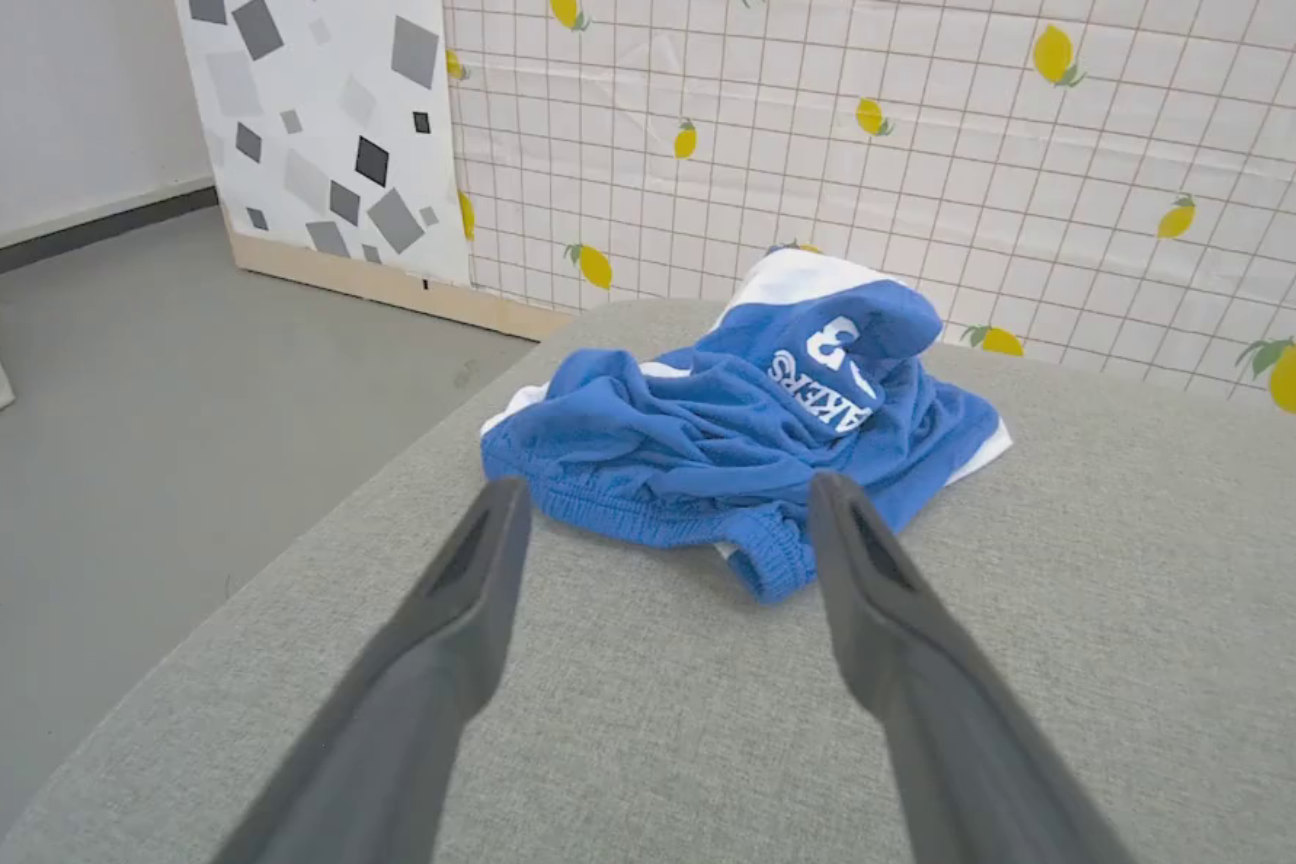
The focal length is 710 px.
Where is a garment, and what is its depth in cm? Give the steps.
Location: (665, 450)
Endpoints: (589, 529), (938, 319)
Size in pixels = √((938 − 589)² + (529 − 319)²) = 407 px
Physical size ≈ 16.4 cm
Depth = focal length × physical size / size in pixels = 710 × 16.4 / 407 = 28.6 cm
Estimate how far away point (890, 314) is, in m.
0.287
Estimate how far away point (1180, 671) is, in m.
0.235
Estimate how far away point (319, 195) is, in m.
1.220
